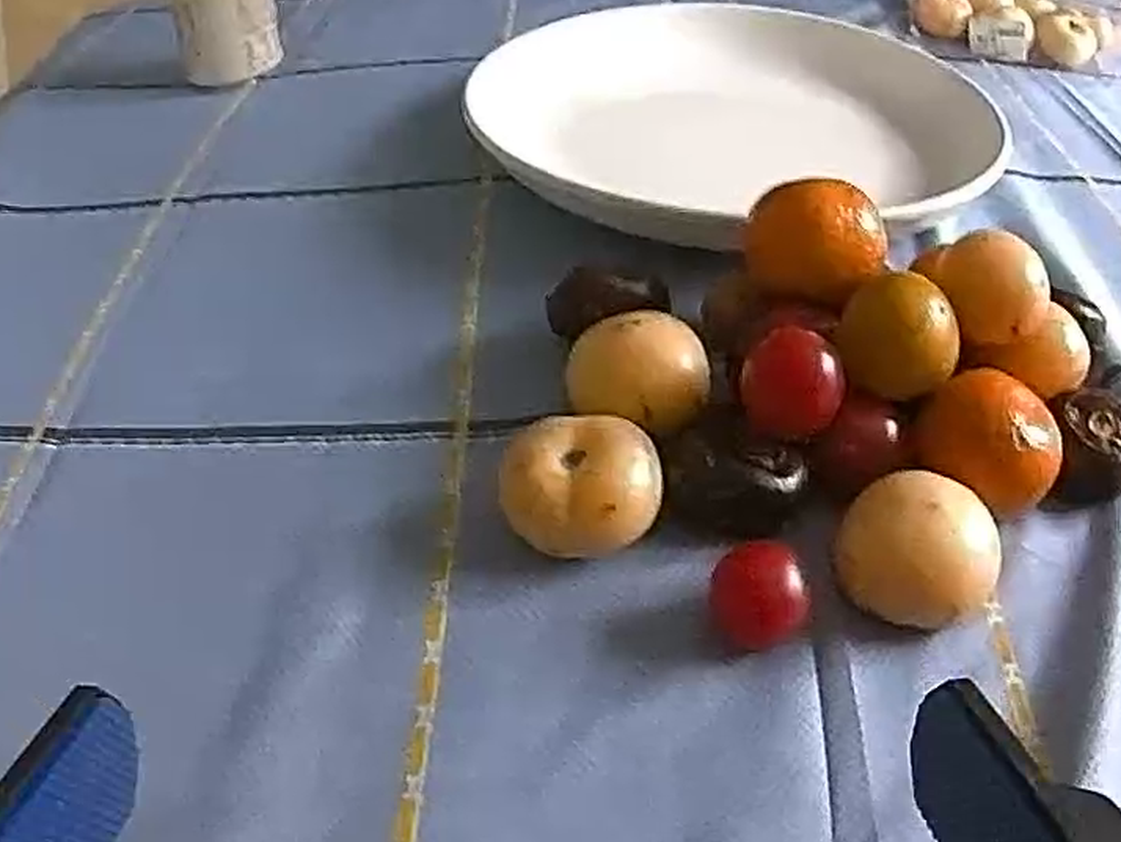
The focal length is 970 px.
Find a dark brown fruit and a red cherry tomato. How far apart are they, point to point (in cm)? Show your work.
Dark brown fruit: pixel (587, 296), depth ≈ 31.1 cm
Red cherry tomato: pixel (754, 594), depth ≈ 23.7 cm
Gap across the image ≈ 9.2 cm
Depth gap = 31.1 - 23.7 = 7.4 cm
Straight-line distance = √(gap across the image² + depth gap²) = √(9.2² + 7.4²) = 11.8 cm
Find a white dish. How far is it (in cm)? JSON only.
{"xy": [658, 118], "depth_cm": 46.6}
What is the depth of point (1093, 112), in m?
0.49
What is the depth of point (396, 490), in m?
0.29
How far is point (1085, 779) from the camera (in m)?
0.20
